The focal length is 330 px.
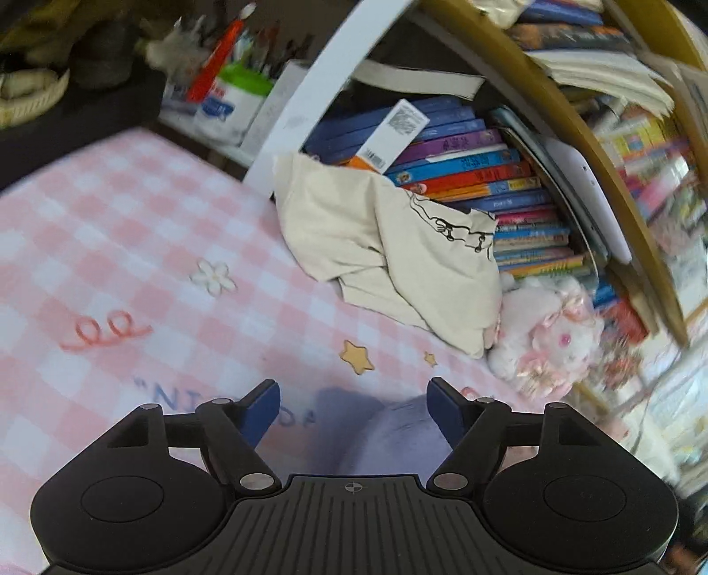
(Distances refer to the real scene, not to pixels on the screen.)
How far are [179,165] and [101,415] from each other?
0.29 metres

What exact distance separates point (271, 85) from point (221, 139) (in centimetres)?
10.0

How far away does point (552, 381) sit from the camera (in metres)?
0.44

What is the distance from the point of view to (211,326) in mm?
218

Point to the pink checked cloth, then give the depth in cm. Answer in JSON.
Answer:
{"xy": [111, 248], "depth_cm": 19.7}

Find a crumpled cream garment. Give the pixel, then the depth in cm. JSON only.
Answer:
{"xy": [385, 248], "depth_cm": 36.0}

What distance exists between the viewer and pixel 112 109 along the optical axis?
237 mm

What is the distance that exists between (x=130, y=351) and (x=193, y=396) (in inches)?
1.94

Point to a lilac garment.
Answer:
[398,438]

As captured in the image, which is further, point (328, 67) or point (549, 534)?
point (328, 67)

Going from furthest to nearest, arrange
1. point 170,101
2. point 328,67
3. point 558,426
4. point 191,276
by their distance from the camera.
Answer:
point 170,101, point 328,67, point 191,276, point 558,426

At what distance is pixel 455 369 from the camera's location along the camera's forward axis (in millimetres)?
380

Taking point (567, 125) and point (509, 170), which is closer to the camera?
point (567, 125)

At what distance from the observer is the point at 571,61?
0.698 feet

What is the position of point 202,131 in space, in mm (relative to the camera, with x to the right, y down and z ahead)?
(-209, -237, 373)

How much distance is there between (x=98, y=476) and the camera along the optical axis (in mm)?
49

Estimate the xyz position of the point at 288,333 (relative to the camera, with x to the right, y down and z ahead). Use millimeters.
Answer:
(-53, 23, 260)

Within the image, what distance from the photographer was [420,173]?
0.42m

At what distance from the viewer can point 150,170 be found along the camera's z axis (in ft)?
0.90

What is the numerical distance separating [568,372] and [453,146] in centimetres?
37.0
